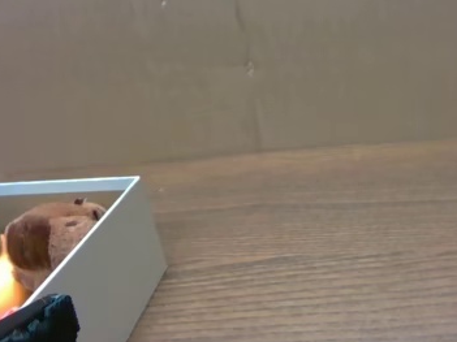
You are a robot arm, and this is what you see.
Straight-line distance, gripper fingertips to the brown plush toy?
0.268 meters
